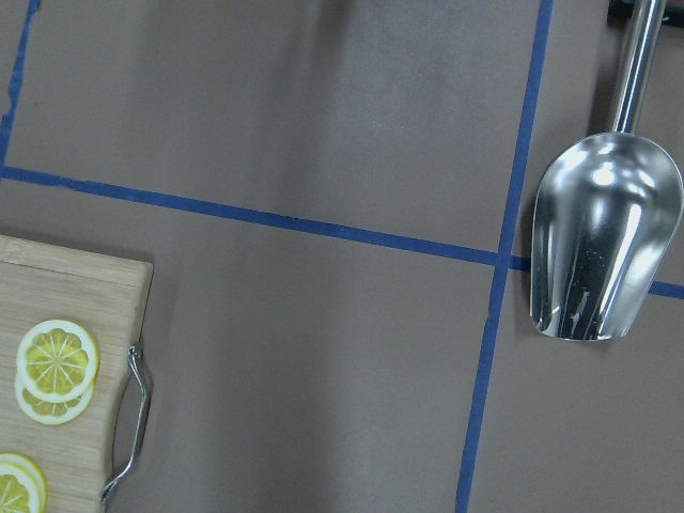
Estimate how far from the lens point [569, 205] is. I need it in cm.
about 34.2 centimeters

how far is it point [397, 383] to point [667, 269]
I need it in cm.
about 22.0 centimeters

What is the distance between the camera and point [232, 419]? I need it in cm.
about 37.3 centimeters

depth of point [397, 383]
I need it in cm.
about 37.1 centimeters

Depth to point [667, 269], please. I need it in cm.
about 37.0 centimeters

Depth to point [464, 249], please. I need it in cm.
about 37.5 centimeters

